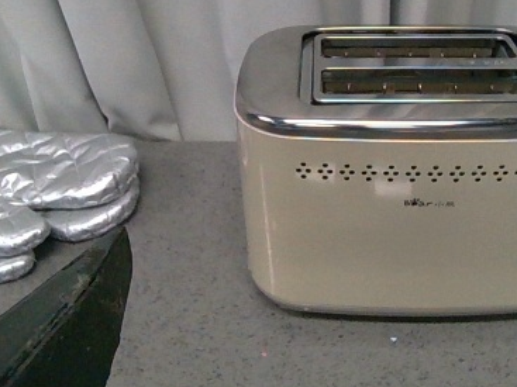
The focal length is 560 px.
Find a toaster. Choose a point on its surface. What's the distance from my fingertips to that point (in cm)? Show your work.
Where the fingertips would meet: pixel (349, 242), depth ~ 10.0 cm
Toaster: pixel (430, 175), depth ~ 34.0 cm
Ahead = object depth - fingertip depth = 34.0 - 10.0 = 24.0 cm
Right of the fingertips ~ 6.8 cm
Down from the fingertips ~ 1.3 cm
Distance = sqrt(ahead**2 + right**2 + down**2) = sqrt(24.0**2 + 6.8**2 + 1.3**2) = 25.0 cm
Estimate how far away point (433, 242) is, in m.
0.370
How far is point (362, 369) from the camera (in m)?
0.388
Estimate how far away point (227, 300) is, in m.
0.441
